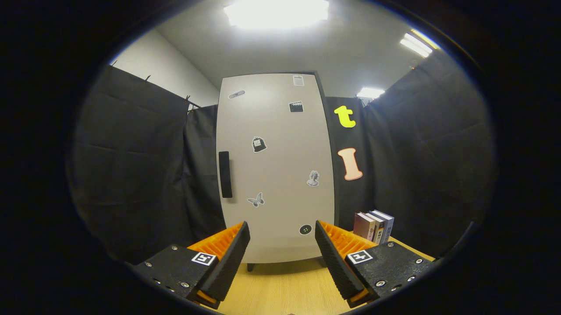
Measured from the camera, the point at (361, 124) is 1053 mm away.
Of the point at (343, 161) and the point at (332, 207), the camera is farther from the point at (343, 161).
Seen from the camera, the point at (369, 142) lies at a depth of 1004 mm.
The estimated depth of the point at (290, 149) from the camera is 361 mm.
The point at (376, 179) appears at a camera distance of 906 mm.
